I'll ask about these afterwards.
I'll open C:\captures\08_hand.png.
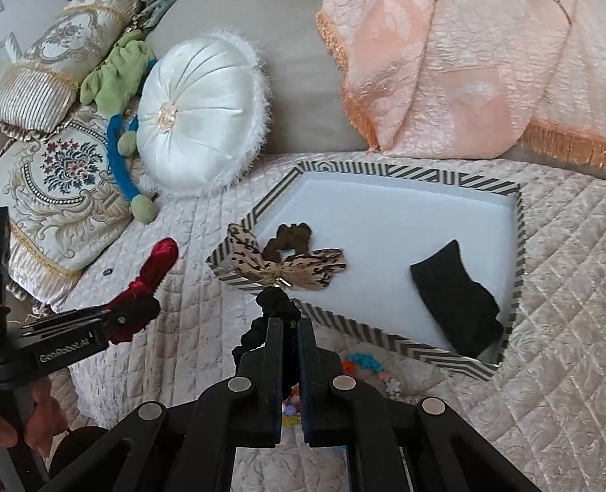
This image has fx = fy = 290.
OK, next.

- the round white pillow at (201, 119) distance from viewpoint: 482 mm
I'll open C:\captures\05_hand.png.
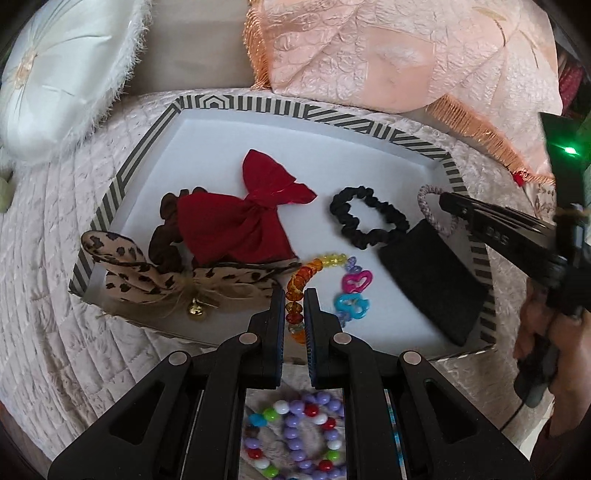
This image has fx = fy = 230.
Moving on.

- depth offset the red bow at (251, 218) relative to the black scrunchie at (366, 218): -43 mm
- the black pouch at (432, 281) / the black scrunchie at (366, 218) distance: 80 mm
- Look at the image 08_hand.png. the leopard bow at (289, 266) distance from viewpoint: 310 mm
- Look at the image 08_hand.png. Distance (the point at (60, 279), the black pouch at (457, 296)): 739 mm
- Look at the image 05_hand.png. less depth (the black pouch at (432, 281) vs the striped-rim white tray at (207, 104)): the black pouch
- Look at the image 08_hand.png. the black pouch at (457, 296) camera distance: 206 mm
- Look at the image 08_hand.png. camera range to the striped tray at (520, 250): 219 mm
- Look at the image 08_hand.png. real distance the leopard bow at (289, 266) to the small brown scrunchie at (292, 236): 50 mm
